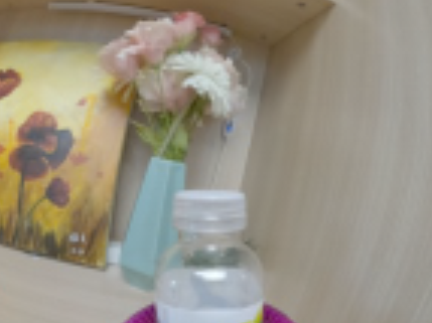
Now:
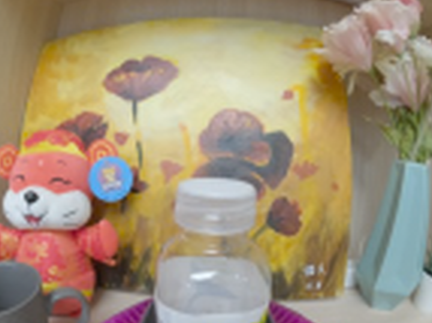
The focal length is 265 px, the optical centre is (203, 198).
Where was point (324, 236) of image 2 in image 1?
[86, 212]
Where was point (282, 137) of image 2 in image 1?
[67, 133]
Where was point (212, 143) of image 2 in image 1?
[24, 134]
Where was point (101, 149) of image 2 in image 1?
out of view
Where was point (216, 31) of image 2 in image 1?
[54, 52]
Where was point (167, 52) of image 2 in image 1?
[20, 67]
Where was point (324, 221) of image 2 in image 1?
[87, 200]
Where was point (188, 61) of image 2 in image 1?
[29, 74]
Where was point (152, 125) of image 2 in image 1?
out of view
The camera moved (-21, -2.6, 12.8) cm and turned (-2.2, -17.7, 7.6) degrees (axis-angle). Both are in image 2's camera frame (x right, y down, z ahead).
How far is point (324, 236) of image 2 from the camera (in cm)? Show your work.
In image 1: (86, 212)
Lens distortion: too large to triangulate
Estimated depth ≈ 31.3 cm
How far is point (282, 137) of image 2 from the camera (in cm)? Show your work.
In image 1: (67, 133)
Lens distortion: too large to triangulate
Estimated depth ≈ 31.6 cm
